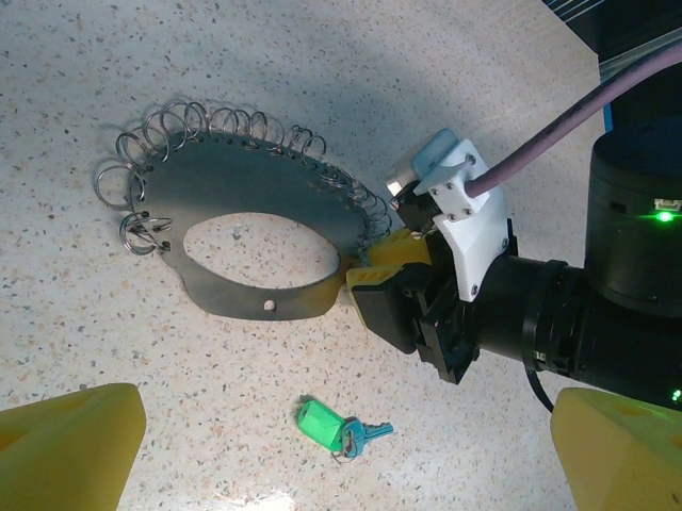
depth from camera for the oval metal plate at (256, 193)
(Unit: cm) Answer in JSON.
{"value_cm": 27.3}

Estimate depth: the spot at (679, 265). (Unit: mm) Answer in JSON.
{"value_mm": 145}

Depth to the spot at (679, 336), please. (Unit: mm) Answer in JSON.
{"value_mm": 168}

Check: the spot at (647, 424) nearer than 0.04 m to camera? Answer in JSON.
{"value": false}

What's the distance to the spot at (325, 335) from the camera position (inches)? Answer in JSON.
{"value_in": 11.6}

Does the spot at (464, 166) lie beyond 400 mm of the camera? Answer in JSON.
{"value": false}

